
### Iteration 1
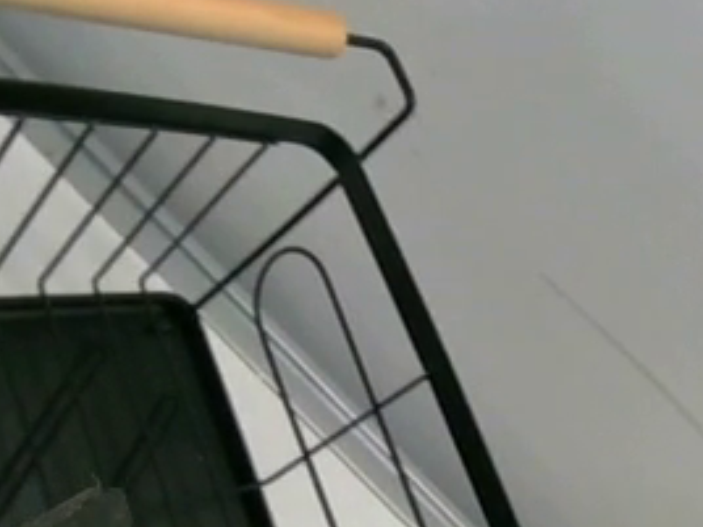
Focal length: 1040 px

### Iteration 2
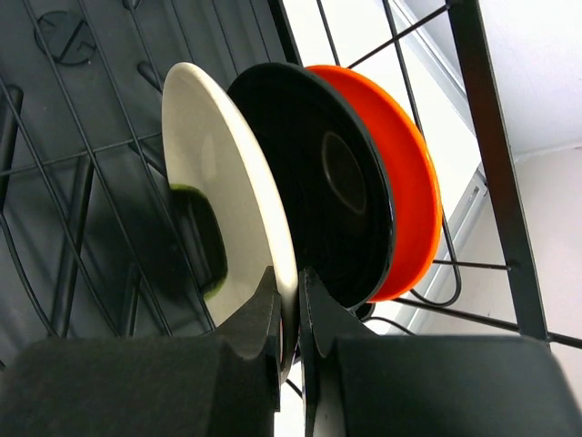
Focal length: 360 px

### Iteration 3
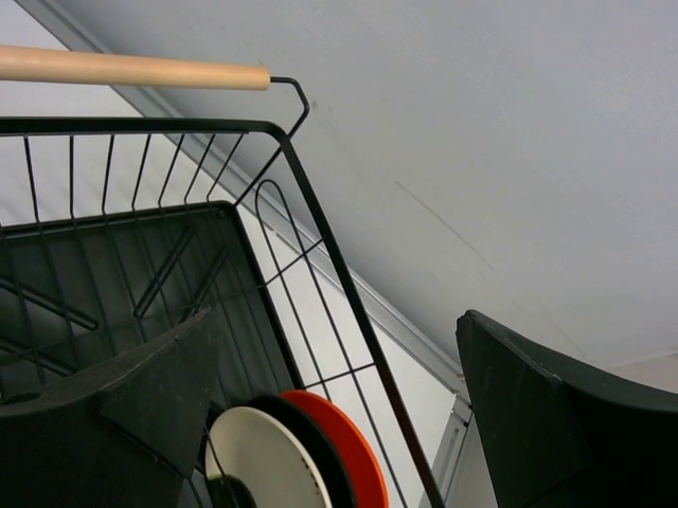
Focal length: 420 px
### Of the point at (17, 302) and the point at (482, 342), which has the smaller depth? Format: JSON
{"value": "point at (482, 342)"}

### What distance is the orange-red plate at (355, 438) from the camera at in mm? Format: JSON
{"value_mm": 327}

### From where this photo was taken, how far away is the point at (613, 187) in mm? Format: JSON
{"value_mm": 398}

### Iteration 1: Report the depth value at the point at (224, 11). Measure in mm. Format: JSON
{"value_mm": 379}

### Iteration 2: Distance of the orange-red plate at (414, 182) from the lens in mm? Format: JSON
{"value_mm": 178}

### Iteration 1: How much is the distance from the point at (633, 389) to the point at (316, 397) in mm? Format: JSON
{"value_mm": 187}

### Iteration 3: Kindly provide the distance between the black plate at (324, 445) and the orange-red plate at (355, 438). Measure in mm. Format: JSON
{"value_mm": 27}

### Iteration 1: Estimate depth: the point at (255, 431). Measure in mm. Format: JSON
{"value_mm": 571}

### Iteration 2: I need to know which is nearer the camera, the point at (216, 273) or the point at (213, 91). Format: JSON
{"value": "point at (213, 91)"}

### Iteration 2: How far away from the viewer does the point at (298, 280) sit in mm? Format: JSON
{"value_mm": 124}

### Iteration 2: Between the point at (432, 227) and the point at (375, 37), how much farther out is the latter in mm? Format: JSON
{"value_mm": 180}

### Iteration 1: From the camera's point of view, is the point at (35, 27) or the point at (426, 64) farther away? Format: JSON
{"value": "point at (35, 27)"}

